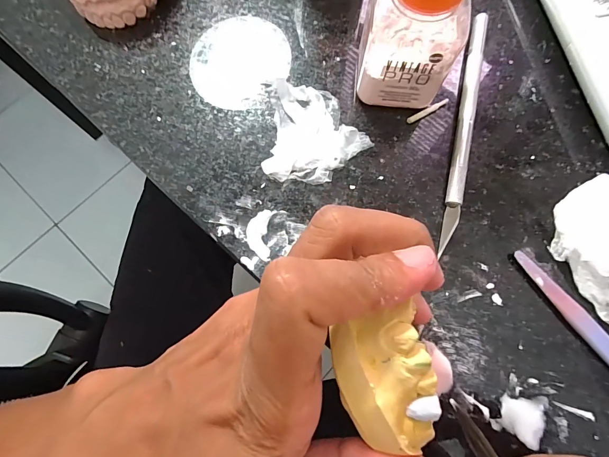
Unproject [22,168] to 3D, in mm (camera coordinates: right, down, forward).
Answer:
(-913, -196, 1133)

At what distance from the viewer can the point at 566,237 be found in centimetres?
15.4

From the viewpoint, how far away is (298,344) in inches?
3.30

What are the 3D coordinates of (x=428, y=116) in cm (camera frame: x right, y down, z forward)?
(6.7, -6.0, 18.3)

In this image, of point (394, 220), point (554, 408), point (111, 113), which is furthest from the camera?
point (111, 113)

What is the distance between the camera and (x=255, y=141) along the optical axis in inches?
7.05

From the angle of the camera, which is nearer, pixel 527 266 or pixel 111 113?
pixel 527 266

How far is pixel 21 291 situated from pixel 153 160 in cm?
33.7

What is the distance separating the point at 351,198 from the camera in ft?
0.563

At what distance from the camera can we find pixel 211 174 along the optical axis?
0.174 metres

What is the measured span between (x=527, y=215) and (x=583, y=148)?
0.171 feet

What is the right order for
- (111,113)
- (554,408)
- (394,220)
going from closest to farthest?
(394,220) < (554,408) < (111,113)

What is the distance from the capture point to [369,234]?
10.5cm

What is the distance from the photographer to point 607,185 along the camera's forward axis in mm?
157

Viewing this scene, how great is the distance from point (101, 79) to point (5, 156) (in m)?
1.220

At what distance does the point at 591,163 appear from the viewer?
0.575ft

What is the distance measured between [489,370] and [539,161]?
110 mm

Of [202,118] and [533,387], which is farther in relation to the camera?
[202,118]

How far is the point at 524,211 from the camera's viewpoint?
0.557 feet

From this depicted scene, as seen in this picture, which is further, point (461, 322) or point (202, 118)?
point (202, 118)

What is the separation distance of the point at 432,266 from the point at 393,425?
0.045m

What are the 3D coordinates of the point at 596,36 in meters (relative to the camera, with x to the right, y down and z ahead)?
(0.149, -0.098, 0.171)

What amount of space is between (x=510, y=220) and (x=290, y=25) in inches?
6.32
